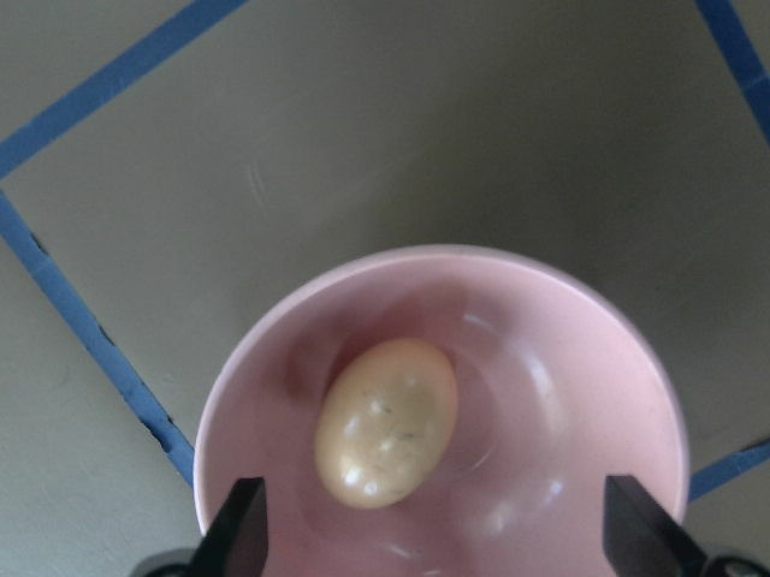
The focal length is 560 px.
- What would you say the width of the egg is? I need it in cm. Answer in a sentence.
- My estimate is 4.3 centimeters.
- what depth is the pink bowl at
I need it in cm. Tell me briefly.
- 18.6 centimeters from the camera.
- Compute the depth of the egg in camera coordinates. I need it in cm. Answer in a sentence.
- It's about 17.7 centimeters away.
